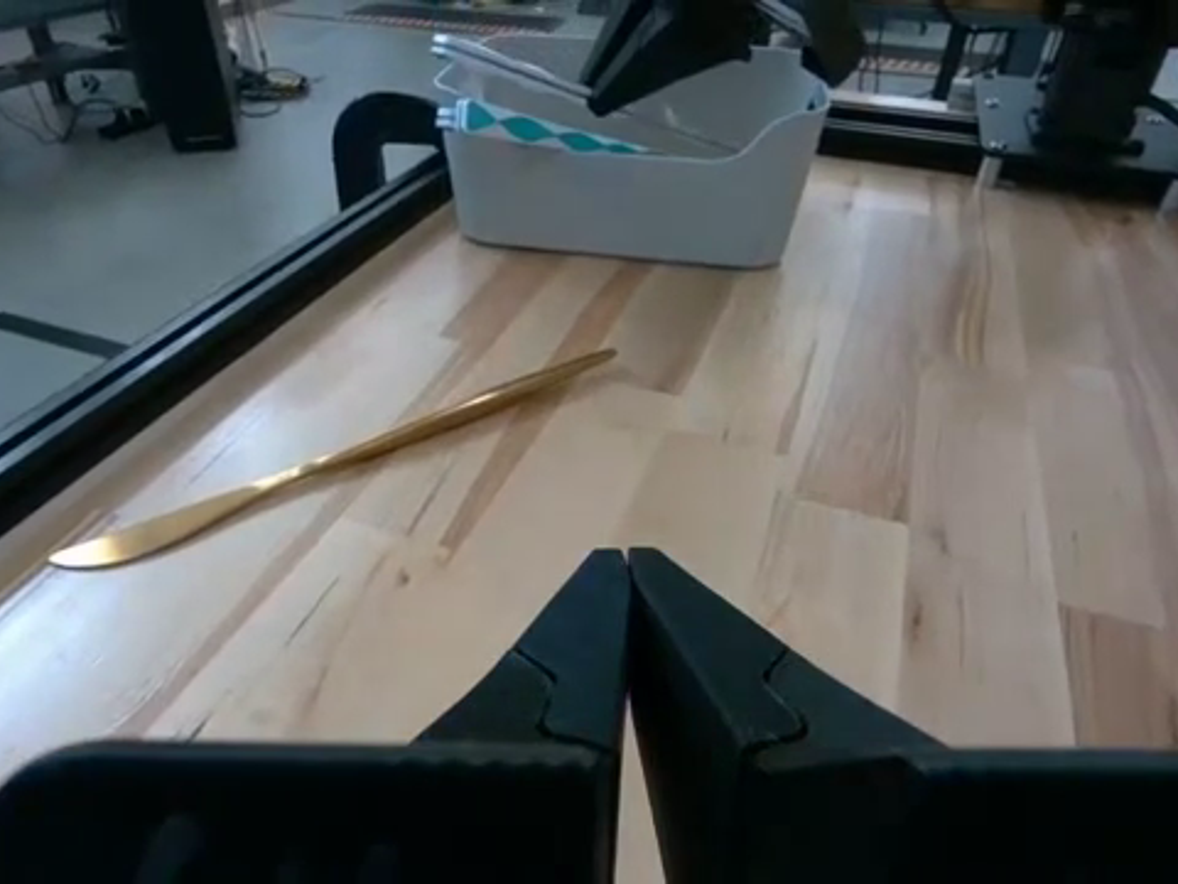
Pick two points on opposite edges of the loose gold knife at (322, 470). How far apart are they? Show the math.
Actual size ≈ 20.2 cm
Endpoints: (61, 569), (585, 372)
Apparent size = √((585 − 61)² + (569 − 372)²) = 560 px
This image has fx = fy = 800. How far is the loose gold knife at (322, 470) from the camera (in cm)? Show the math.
Distance from the camera = focal length × actual size / apparent size = 800 × 20.2 / 560 = 28.9 cm
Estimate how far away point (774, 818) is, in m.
0.055
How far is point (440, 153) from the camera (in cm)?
49.6
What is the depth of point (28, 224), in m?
2.572
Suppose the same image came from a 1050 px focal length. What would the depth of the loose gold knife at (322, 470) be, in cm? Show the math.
Distance from the camera = focal length × actual size / apparent size = 1050 × 20.2 / 560 = 37.9 cm
